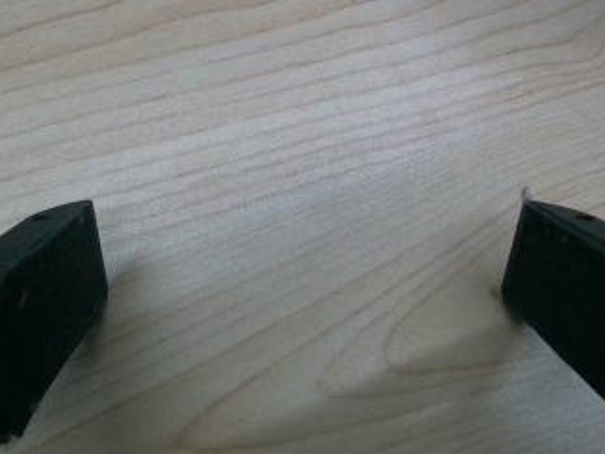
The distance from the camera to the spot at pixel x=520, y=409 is 0.090 metres.
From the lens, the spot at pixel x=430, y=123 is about 0.117 metres away.
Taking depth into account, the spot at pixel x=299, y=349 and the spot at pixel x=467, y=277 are 0.044 metres apart.
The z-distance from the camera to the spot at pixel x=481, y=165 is 0.113 metres.
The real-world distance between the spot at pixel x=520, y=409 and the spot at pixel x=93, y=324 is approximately 0.095 metres.
